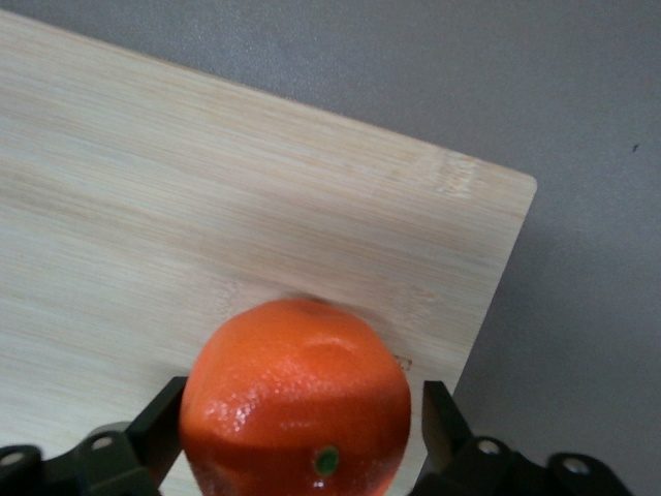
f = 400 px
Question: how far the orange near [296, 400] from gripper fingers
A: 0.18m B: 0.10m C: 0.03m D: 0.05m
Answer: D

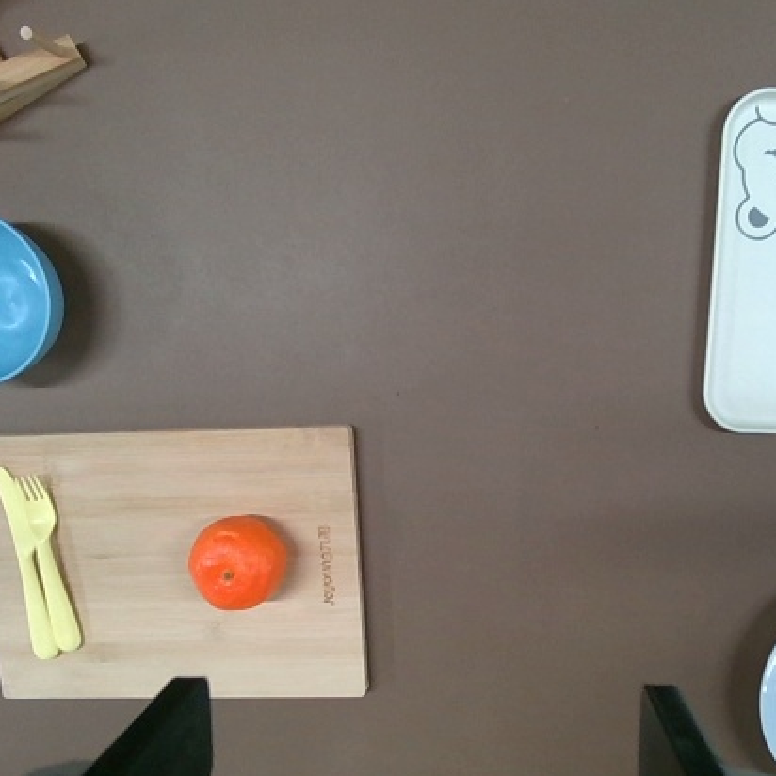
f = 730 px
Question: how far the orange near [238, 554] from gripper fingers
A: 0.82m B: 0.44m
Answer: B

